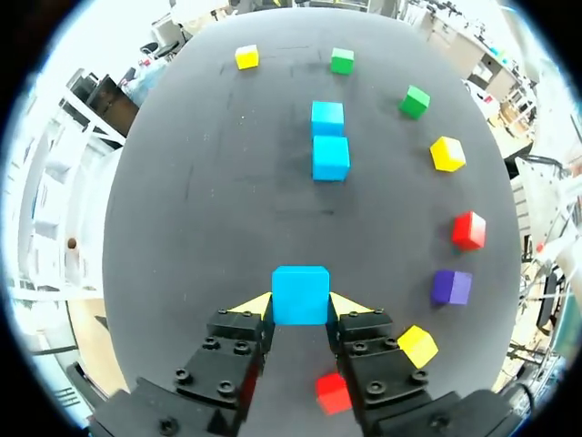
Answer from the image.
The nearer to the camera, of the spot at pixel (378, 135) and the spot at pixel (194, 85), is the spot at pixel (378, 135).
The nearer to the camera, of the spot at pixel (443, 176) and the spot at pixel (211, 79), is the spot at pixel (443, 176).
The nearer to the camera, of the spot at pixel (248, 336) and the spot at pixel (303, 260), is the spot at pixel (248, 336).
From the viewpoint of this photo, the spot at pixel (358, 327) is 6.8cm away.
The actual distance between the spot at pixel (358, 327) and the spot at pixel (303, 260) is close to 10.0cm.
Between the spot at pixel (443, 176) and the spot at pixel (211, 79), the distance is 36.3cm.
